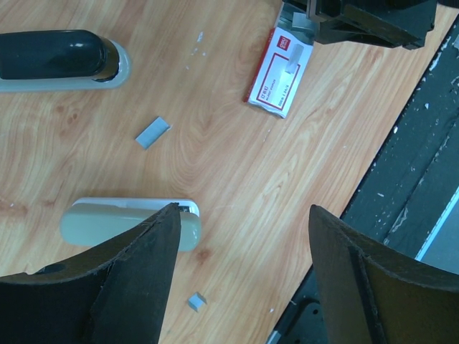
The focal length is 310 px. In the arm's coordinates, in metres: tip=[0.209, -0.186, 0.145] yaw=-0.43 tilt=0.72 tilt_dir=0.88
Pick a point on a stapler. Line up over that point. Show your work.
Stapler: pixel (67, 60)
Going straight down, the gripper lands at: (209, 164)
Error right in the image ≈ -0.092 m
Error up in the image ≈ 0.076 m
Image right, in the arm's axes = (cos(yaw), sin(yaw)) = (cos(-0.43), sin(-0.43)) = (0.909, -0.417)
Image up, in the arm's axes = (-sin(yaw), cos(yaw)) = (0.417, 0.909)
Move = error right × image right + error up × image up = -0.092 × (0.909, -0.417) + 0.076 × (0.417, 0.909) = (-0.052, 0.107) m
Target = tip + move = (0.209, -0.186) + (-0.052, 0.107) = (0.157, -0.079) m
Distance to move = √((-0.052)² + 0.107²) = 0.119 m
Already lined up (within 0.02 m)? 0.119 ≥ 0.02, so no
